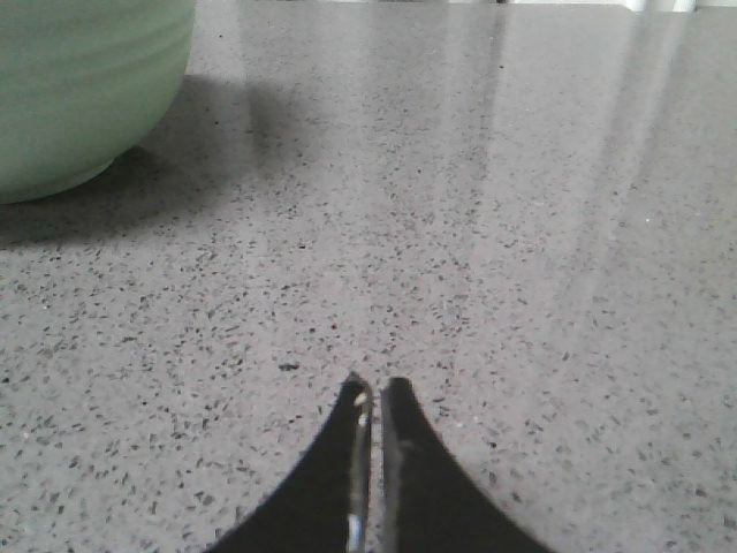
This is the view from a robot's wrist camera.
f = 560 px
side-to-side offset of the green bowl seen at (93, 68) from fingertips Should be 0.10 m to the left.
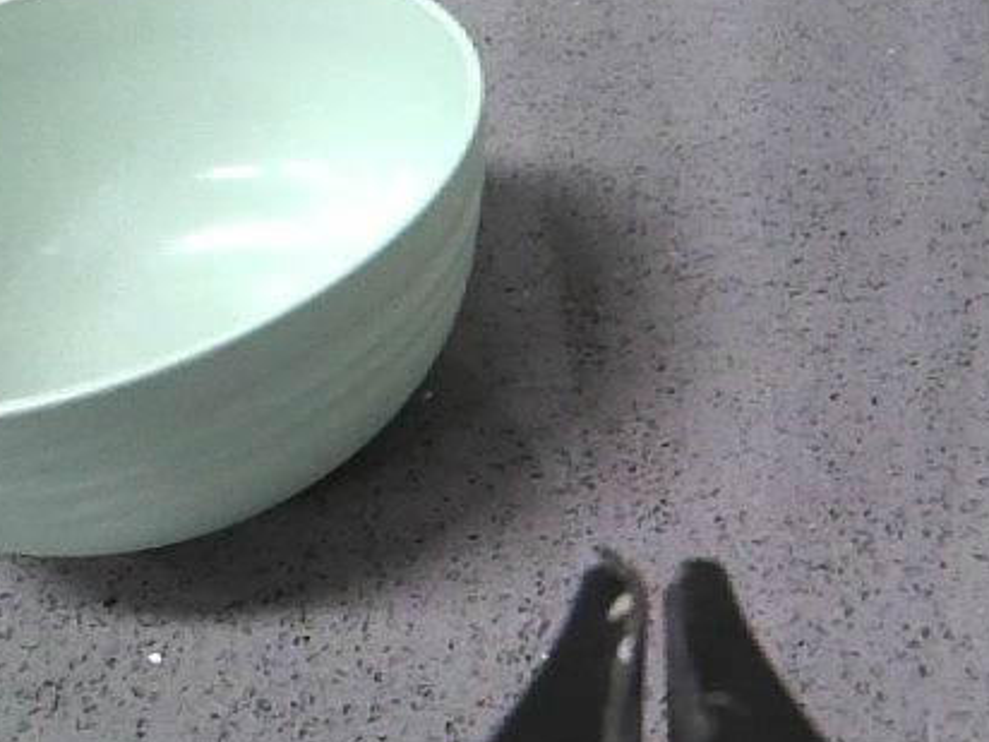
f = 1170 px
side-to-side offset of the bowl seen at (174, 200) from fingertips Should be 0.15 m to the left.
